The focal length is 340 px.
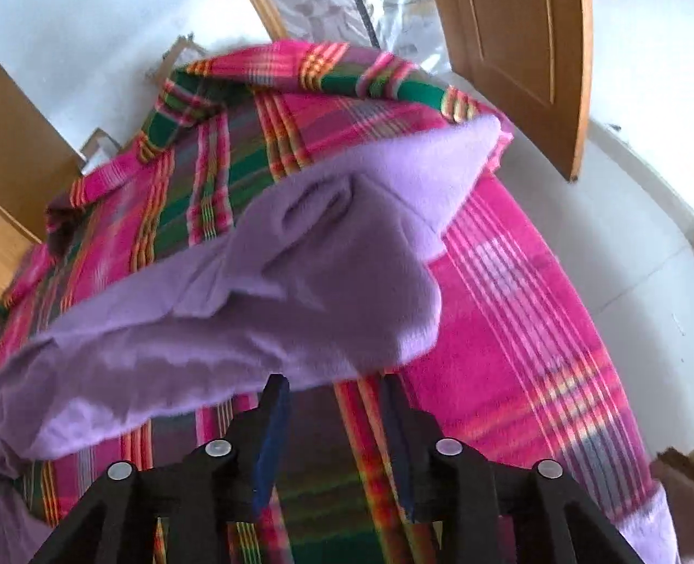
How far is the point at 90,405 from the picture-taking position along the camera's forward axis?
17.0 centimetres

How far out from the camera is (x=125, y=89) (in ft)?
3.29

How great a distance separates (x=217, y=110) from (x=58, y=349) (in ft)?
1.09

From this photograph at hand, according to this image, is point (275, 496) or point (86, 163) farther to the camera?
point (86, 163)

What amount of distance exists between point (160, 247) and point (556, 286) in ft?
0.93

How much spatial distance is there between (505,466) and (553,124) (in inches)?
50.74

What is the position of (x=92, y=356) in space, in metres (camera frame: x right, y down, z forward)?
(-0.185, 0.052, 0.190)

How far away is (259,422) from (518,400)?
0.322ft

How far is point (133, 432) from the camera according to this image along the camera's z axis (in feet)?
0.54

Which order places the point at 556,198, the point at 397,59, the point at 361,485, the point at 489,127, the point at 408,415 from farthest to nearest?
the point at 556,198 > the point at 397,59 > the point at 489,127 > the point at 361,485 > the point at 408,415

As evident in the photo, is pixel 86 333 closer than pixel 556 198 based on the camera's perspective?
Yes

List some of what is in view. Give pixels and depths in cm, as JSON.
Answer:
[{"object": "plaid spread", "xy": [530, 330], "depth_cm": 12.9}, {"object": "lifted purple cloth", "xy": [284, 292], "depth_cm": 16.0}, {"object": "wooden door", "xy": [513, 30], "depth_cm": 87.2}]

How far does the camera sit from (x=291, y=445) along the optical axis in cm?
13.7

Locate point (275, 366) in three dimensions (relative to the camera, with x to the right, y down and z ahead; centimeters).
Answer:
(-3.4, 4.0, 15.4)

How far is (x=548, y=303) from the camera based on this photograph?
133 millimetres

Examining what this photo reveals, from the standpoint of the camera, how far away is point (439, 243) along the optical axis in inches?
6.42

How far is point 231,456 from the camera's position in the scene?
7.4 centimetres

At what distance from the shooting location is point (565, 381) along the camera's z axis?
11.3 cm
